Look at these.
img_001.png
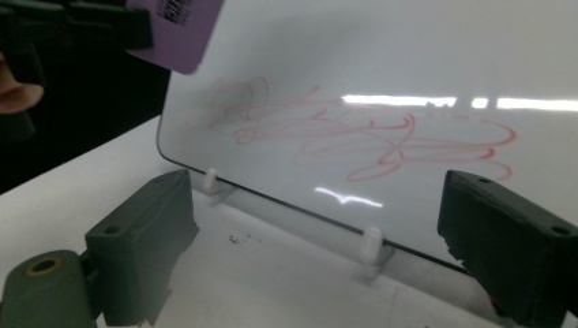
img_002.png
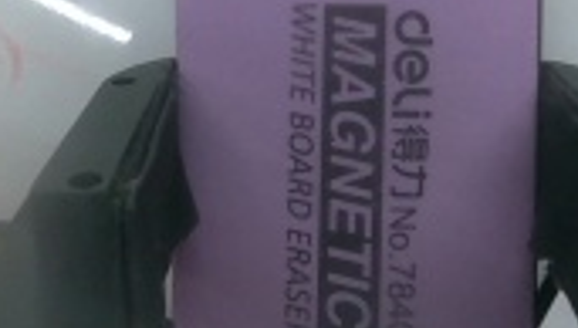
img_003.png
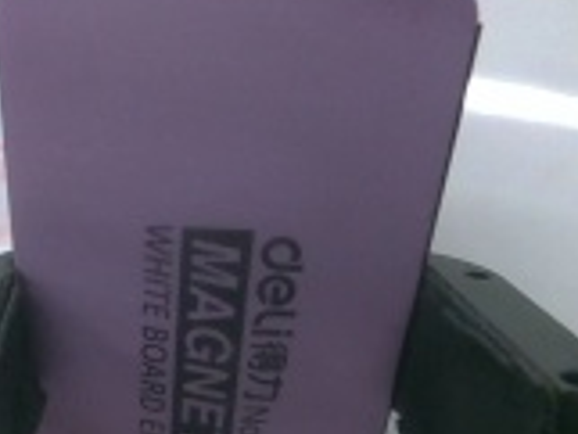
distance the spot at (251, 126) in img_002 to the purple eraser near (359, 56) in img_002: 1.5 cm
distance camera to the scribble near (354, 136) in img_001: 20.6 cm
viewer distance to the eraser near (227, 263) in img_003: 8.7 cm
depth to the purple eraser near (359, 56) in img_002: 8.4 cm
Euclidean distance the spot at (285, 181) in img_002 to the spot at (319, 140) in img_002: 0.6 cm
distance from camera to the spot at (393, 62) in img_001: 19.6 cm
